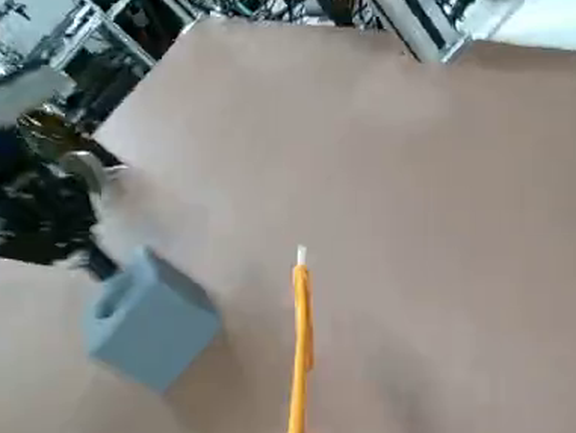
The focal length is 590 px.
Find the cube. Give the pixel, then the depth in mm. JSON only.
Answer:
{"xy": [154, 320], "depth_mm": 503}

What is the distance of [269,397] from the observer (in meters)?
0.427

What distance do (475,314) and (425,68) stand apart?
30.9 centimetres

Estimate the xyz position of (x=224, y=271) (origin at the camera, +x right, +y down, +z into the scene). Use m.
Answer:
(-0.064, 0.057, 0.600)

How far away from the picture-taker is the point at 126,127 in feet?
4.506

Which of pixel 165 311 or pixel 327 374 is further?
pixel 165 311

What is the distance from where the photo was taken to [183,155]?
94.0 centimetres

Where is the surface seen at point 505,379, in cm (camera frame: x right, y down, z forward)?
(11.6, 8.6, 29.8)

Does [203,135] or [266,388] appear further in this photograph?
[203,135]

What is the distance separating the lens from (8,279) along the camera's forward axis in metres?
1.286

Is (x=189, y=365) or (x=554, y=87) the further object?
(x=189, y=365)

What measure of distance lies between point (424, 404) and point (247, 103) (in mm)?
639

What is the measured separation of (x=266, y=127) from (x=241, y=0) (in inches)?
22.65

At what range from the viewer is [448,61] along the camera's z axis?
54.7 centimetres

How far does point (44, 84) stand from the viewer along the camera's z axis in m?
0.518

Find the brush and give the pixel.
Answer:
[298, 350]

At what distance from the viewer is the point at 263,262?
0.556 metres

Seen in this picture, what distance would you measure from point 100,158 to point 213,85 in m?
0.257

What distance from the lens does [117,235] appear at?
0.924 meters
